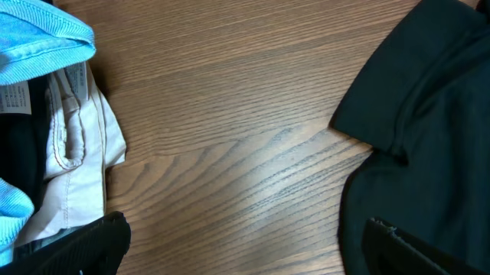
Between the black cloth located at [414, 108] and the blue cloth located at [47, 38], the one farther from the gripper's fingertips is the black cloth.
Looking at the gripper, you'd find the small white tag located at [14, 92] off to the left in this shot.
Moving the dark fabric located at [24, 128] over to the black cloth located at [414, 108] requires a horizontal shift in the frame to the right.
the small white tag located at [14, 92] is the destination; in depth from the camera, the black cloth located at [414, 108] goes closer
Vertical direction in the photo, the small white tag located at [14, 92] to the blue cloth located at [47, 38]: up.
